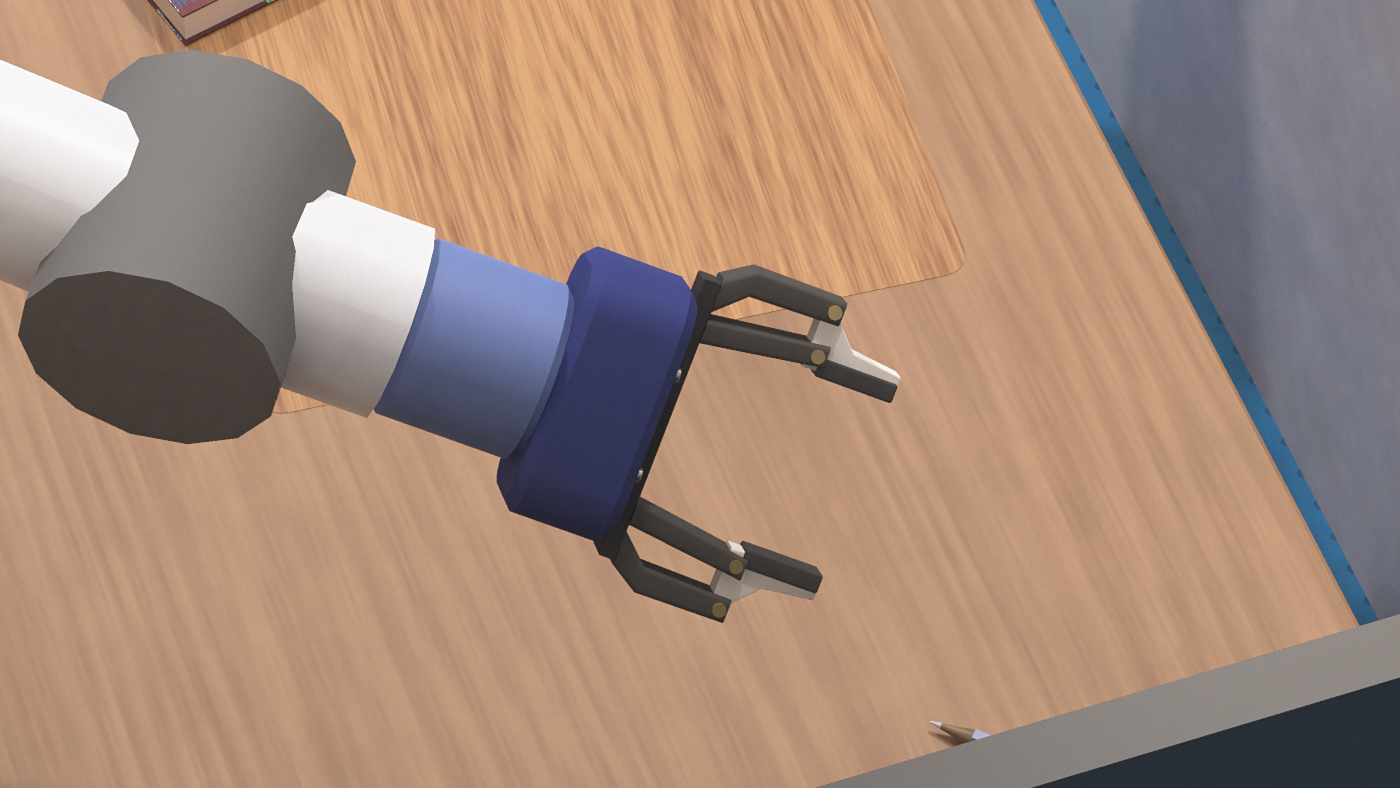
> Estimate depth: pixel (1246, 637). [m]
Roughly 2.0 m.
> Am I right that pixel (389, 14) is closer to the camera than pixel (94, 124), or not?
No.
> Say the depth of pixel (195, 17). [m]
Roughly 2.1 m.
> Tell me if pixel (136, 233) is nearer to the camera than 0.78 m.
No.
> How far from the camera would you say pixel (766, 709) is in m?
Roughly 2.0 m.
